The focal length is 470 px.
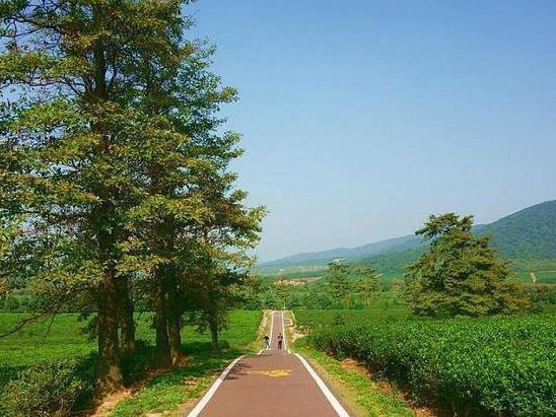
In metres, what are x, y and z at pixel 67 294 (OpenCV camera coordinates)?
(-5.31, 2.18, 11.81)

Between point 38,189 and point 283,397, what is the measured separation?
23.7 feet

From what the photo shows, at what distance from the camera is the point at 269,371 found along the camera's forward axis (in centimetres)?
1499

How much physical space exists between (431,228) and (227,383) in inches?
1628

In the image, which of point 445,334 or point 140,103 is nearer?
point 445,334

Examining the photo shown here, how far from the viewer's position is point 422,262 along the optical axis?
4885cm

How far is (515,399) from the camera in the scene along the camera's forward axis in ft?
21.0

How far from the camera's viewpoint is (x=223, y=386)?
12425 mm

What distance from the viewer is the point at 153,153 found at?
39.7 feet

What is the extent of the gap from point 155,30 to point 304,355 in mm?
15493

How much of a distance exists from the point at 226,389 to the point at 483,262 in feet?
129

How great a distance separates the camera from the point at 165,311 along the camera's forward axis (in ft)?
64.5

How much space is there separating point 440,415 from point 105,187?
8993 mm

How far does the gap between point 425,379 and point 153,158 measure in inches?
330

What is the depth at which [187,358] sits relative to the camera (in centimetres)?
2188

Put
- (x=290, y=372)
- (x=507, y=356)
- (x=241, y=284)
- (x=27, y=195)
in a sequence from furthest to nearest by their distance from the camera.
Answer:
(x=241, y=284), (x=290, y=372), (x=27, y=195), (x=507, y=356)

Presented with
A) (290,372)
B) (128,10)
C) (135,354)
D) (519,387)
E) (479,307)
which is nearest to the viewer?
(519,387)

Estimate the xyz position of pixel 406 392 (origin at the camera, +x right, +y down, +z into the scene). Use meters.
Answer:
(3.05, 4.37, 11.09)

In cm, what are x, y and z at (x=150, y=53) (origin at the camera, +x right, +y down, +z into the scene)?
(-382, -466, 1404)

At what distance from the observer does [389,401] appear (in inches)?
394

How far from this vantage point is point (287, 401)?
10084 mm

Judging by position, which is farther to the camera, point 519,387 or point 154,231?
point 154,231
